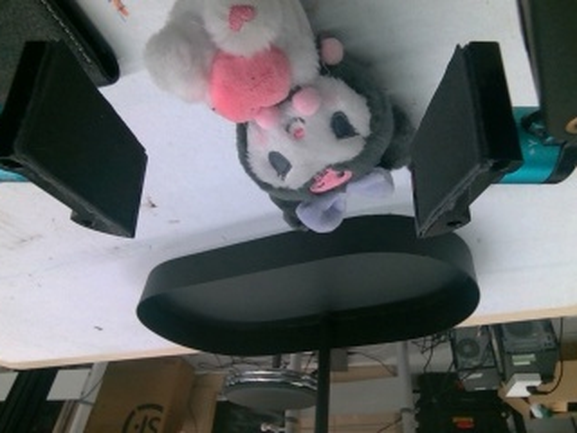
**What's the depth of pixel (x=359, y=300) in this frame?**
14.3 inches

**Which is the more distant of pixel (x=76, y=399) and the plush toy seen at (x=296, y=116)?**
pixel (x=76, y=399)

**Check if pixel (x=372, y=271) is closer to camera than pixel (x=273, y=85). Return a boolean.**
false

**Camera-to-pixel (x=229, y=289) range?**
14.3 inches

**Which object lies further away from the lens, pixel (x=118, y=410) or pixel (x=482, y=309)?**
pixel (x=118, y=410)

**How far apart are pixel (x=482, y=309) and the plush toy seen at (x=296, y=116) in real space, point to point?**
12.2 inches

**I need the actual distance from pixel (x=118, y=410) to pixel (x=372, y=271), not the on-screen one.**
105.7 inches

